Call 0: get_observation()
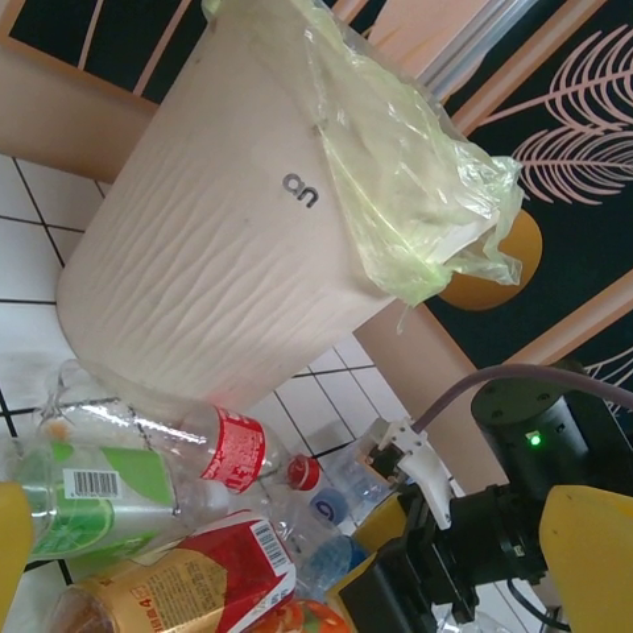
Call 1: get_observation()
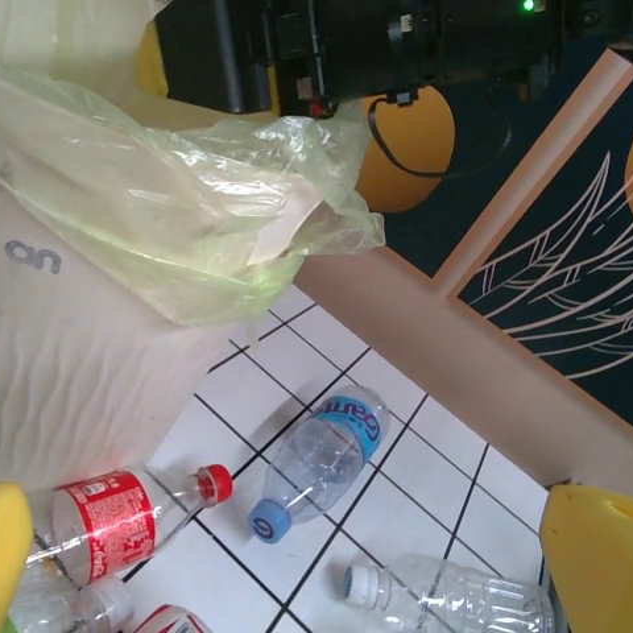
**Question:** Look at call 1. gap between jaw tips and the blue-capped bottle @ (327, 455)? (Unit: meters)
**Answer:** I'd put it at 0.367 m.

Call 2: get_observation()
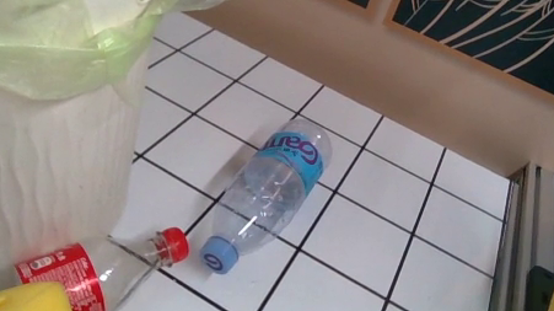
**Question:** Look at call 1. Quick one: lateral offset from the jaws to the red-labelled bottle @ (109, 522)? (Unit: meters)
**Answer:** Best guess: 0.109 m to the left.

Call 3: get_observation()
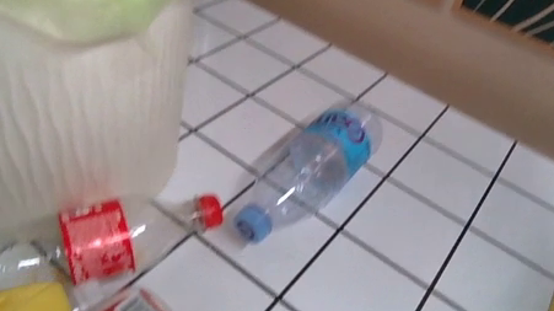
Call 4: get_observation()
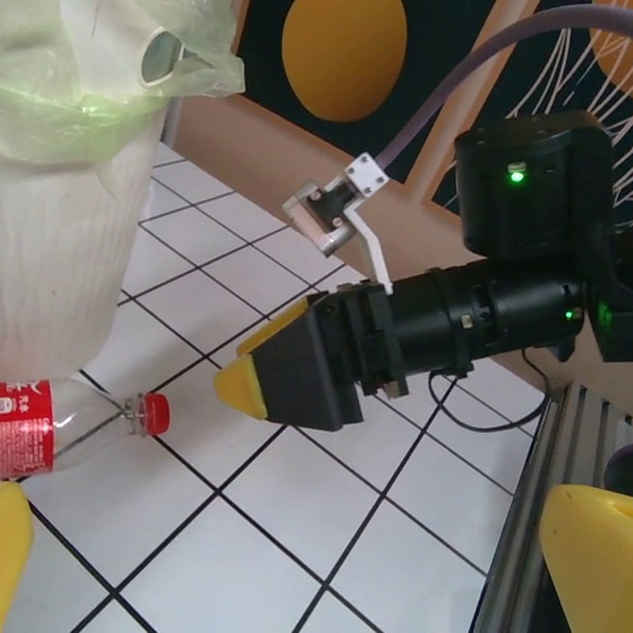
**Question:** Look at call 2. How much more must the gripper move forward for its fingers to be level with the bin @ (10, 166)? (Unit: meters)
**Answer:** 0.184 m forward.

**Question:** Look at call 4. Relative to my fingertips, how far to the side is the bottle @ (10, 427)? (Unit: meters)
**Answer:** Estimate: 0.165 m to the left.

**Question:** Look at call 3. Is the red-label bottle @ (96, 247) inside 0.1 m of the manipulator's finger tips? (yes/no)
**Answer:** no

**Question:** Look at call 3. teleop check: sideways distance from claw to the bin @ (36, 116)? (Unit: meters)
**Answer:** Close to 0.177 m to the left.

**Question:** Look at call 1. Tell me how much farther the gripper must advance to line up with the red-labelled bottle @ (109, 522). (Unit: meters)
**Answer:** Something like 0.166 m.

